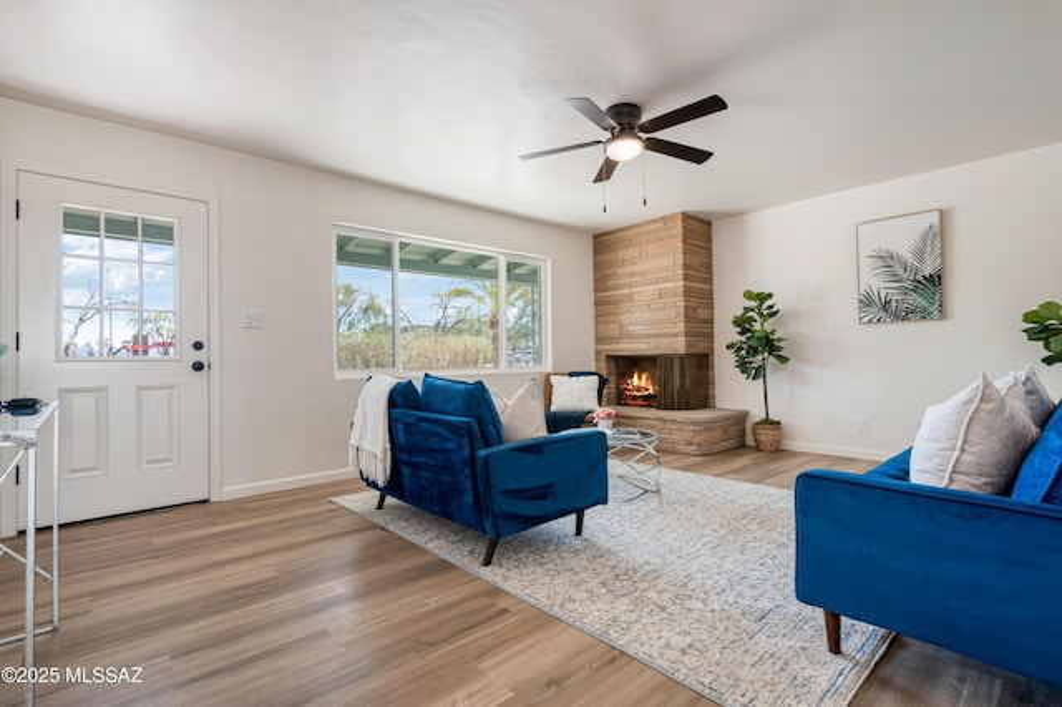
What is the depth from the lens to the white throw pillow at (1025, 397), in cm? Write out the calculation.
Opposite edges: (997, 380), (1043, 426)
Physical size across the line of sight ~ 23.6 cm
Apparent size = sqrt((1043 - 997)**2 + (426 - 380)**2) = 65 px
Focal length ~ 490 px
Distance = focal length * physical size / apparent size = 490 * 23.6 / 65 = 177.9 cm
